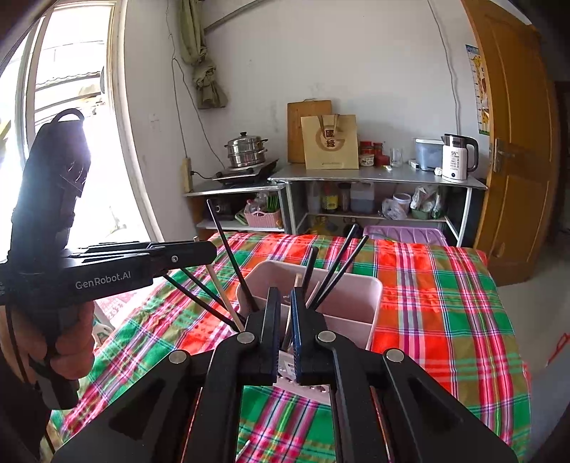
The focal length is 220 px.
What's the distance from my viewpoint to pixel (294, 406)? 0.22 m.
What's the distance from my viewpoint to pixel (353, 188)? 1.33 m.
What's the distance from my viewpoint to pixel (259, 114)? 1.42 m.
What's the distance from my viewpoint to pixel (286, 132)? 1.43 m.
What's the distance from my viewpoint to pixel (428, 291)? 0.34 m.
